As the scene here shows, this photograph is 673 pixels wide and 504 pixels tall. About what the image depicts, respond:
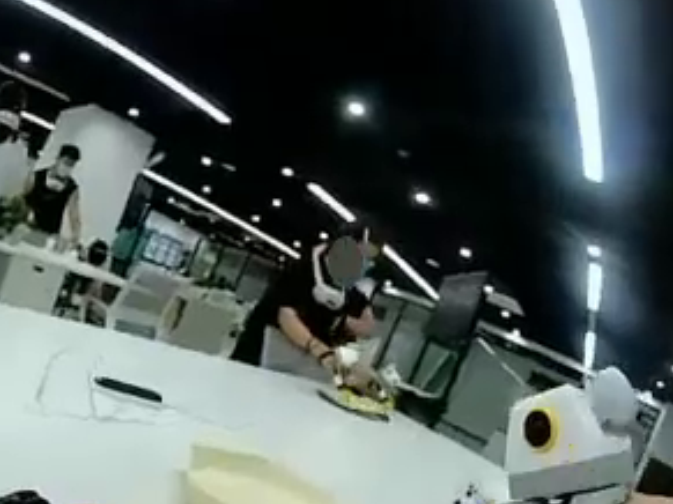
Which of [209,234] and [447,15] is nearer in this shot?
[447,15]

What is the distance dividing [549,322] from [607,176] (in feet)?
10.44

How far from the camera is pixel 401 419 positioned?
6.845 feet

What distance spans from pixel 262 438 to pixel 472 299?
1.73 m

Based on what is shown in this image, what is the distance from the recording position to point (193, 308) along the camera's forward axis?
4.92 meters

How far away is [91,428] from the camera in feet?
1.66

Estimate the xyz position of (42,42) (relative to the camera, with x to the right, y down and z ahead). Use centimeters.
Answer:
(-282.1, -241.4, 414.2)

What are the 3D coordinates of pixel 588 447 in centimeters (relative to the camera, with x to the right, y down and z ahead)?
(14.7, 9.7, 23.5)

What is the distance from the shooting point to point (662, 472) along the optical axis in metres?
2.93

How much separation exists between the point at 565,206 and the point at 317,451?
12.463 ft

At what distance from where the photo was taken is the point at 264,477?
574mm

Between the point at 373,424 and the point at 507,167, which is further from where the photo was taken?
the point at 507,167

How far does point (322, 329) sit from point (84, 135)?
4.69 meters

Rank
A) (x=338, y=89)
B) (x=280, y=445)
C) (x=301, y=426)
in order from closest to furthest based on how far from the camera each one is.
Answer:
(x=280, y=445) → (x=301, y=426) → (x=338, y=89)

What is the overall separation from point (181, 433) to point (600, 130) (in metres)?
2.64

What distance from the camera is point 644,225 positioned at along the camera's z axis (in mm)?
3451

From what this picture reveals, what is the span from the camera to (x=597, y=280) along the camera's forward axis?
178.90 inches

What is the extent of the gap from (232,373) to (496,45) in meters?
2.44

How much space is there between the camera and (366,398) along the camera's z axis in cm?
182.2

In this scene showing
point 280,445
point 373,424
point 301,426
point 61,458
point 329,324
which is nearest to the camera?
point 61,458

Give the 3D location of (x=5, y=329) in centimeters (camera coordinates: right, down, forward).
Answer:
(-60.8, 11.4, 75.2)

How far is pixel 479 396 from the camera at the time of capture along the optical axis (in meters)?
5.44

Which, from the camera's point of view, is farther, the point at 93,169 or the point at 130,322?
the point at 93,169
